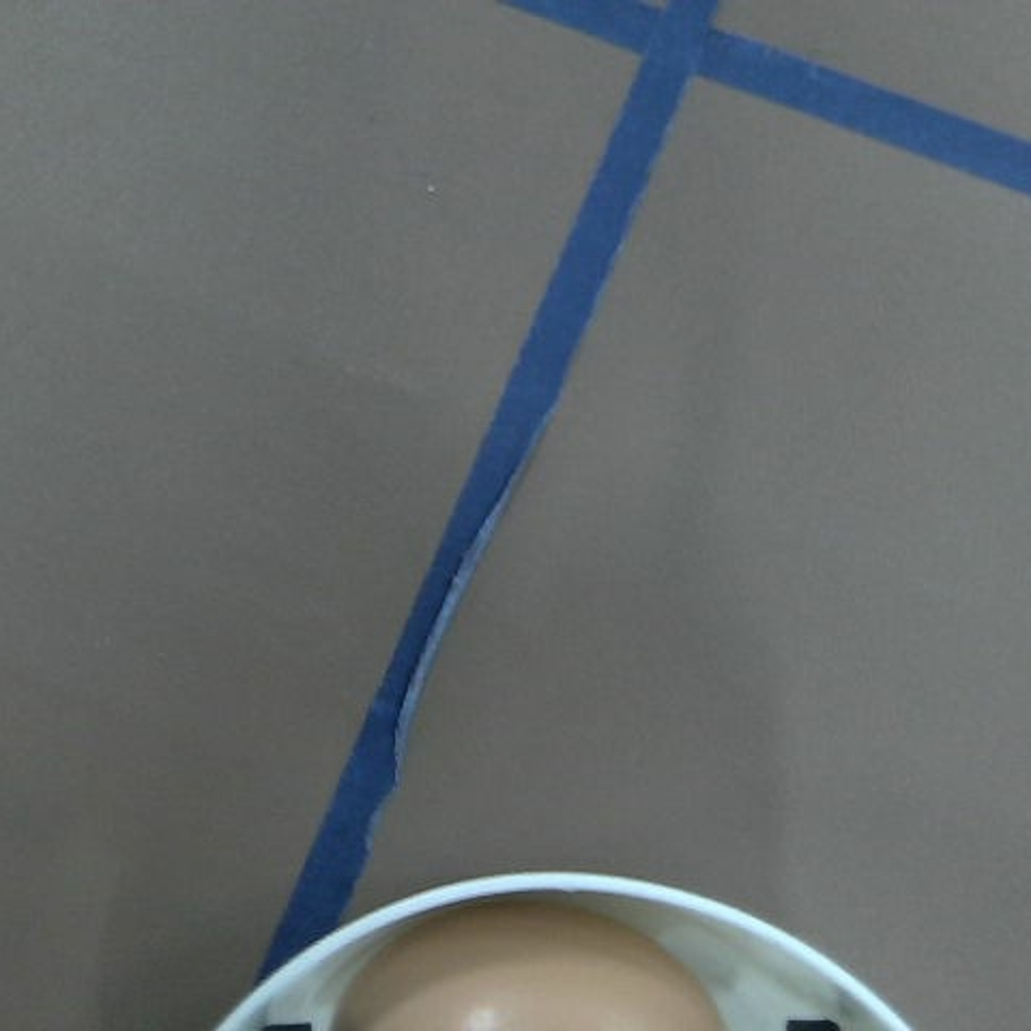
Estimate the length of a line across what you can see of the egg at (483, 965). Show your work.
Real size ≈ 4.7 cm
Endpoints: (366, 965), (681, 965)
Size in pixels = 681 - 366 = 315 px
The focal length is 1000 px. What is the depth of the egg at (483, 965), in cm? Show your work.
Depth = focal length · real size / size in pixels = 1000 · 4.7 / 315 = 14.9 cm
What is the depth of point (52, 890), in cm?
18.0
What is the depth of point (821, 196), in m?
0.189
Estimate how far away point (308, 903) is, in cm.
17.8
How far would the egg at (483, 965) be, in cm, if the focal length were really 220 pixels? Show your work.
Depth = focal length · real size / size in pixels = 220 · 4.7 / 315 = 3.3 cm
